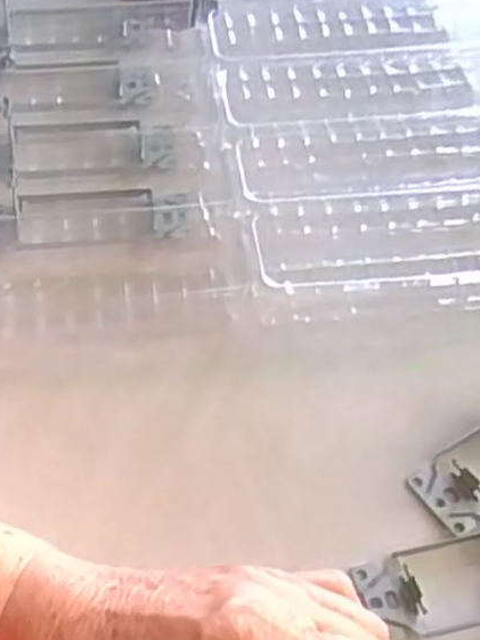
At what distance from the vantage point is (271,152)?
45.5 centimetres

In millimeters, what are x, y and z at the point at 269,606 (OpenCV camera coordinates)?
(10, 87, 239)

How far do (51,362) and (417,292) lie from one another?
18.2 cm

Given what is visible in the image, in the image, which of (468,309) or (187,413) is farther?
(468,309)

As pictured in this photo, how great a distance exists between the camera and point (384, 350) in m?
0.390

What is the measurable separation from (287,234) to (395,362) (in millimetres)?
89

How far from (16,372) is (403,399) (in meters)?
0.178

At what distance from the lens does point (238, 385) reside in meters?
0.372

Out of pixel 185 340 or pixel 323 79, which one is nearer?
pixel 185 340

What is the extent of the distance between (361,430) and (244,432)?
52 mm

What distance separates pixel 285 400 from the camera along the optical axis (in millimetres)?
370

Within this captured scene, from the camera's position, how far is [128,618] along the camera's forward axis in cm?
23.5

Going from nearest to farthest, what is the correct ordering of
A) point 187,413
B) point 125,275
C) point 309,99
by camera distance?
point 187,413
point 125,275
point 309,99

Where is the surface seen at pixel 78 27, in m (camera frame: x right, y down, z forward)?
(-0.098, -0.172, 0.507)

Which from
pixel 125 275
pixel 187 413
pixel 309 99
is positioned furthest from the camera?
pixel 309 99

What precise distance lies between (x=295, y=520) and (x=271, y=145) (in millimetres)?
211

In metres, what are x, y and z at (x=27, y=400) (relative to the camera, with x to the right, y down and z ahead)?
(-0.096, 0.036, 0.359)

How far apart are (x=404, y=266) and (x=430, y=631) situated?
0.614ft

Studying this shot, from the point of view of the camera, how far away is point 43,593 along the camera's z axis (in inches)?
9.63

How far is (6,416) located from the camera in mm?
353

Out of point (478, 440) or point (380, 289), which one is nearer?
point (478, 440)

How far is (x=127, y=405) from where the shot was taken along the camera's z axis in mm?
361

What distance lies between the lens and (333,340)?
39.2 centimetres
